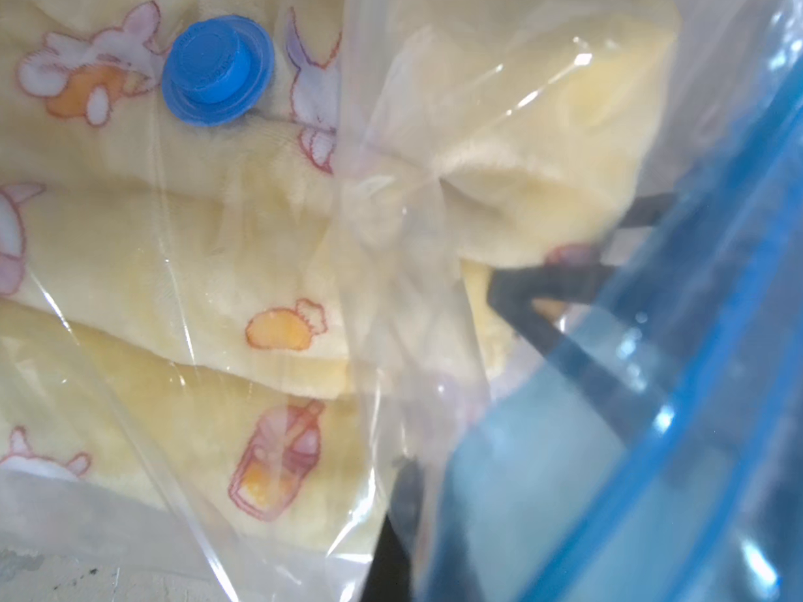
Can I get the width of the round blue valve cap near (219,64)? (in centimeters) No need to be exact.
My estimate is 5 cm.
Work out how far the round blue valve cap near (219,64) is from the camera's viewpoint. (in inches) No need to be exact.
It's 8 in away.
